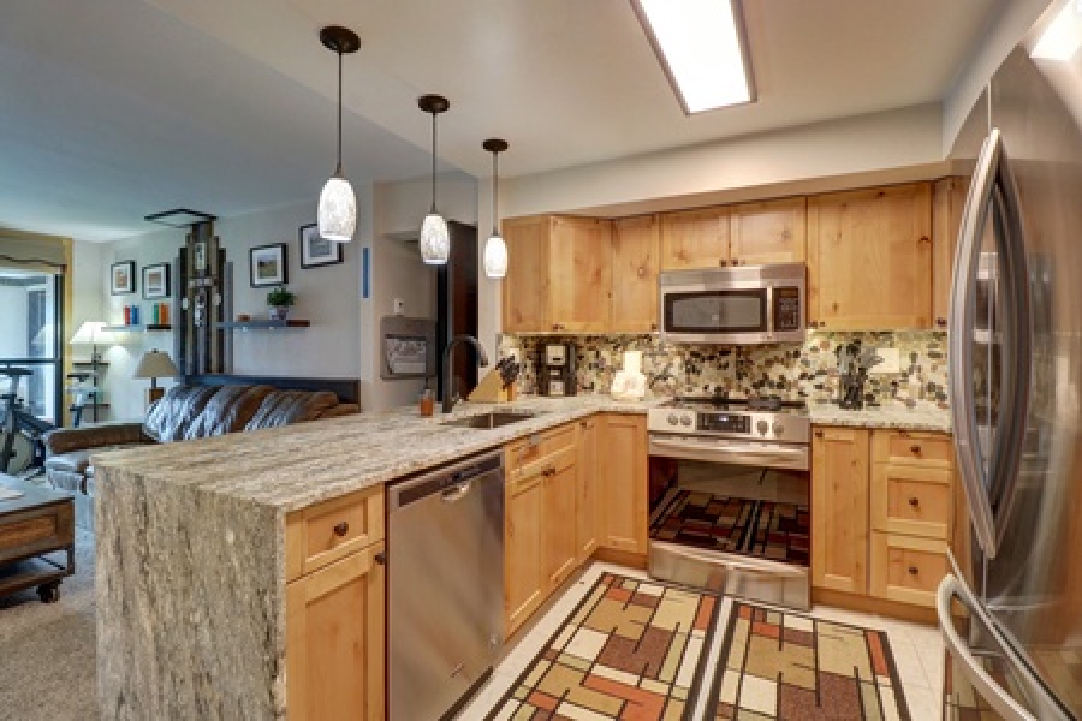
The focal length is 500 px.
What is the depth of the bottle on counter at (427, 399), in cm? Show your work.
Opposite edges: (428, 384), (426, 417)
Actual span: about 16.1 cm
Span in pixels = sqrt((428 - 426)^2 + (417 - 384)^2) = 33 px
Depth = focal length * actual span / span in pixels = 500 * 16.1 / 33 = 243.9 cm
